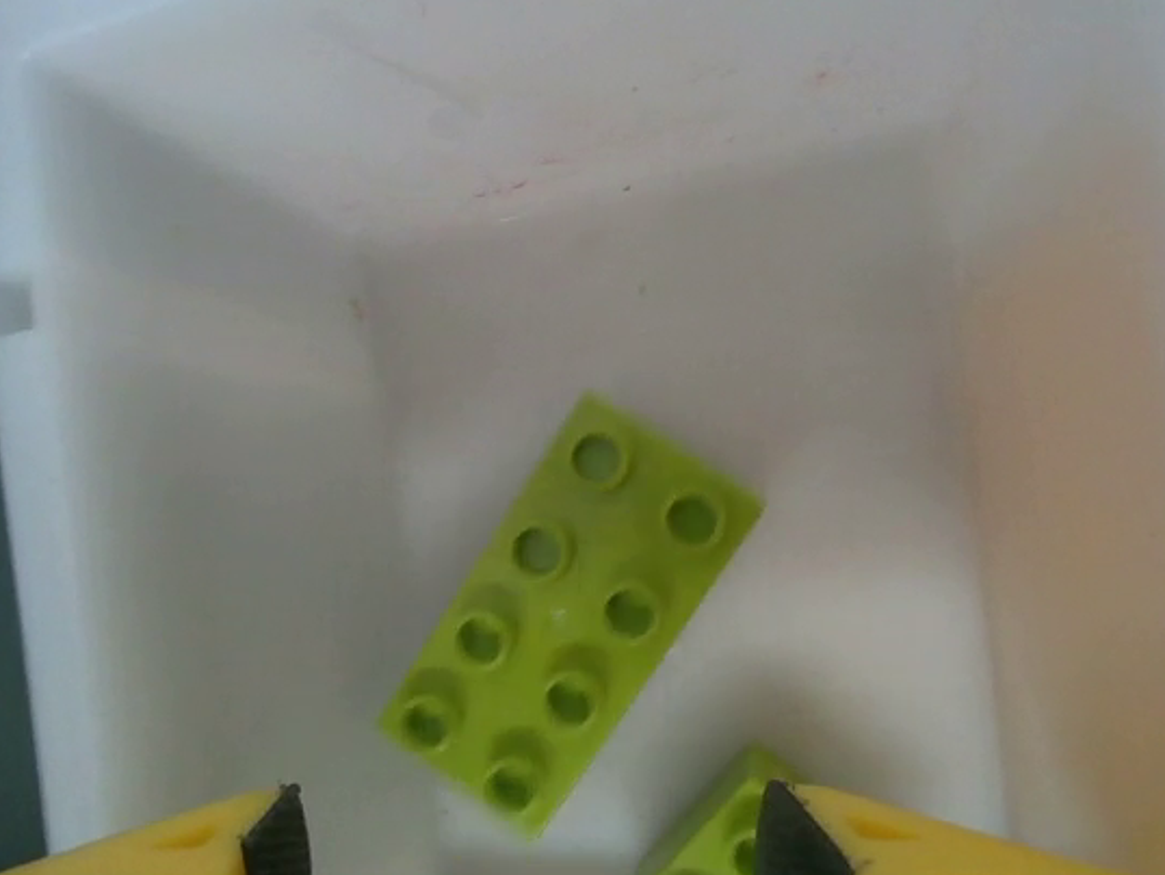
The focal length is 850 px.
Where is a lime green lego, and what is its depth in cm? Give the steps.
Pixel: (570, 603)
Edge pixels: (451, 778), (678, 445)
Span in pixels = √((678 − 451)² + (778 − 445)²) = 403 px
Actual span ≈ 6.2 cm
Distance from the camera = focal length × actual span / span in pixels = 850 × 6.2 / 403 = 13.1 cm
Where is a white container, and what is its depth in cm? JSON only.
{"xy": [182, 533], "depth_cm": 11.1}
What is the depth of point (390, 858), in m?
0.156
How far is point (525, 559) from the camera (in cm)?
13.1
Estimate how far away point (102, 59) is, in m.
0.091
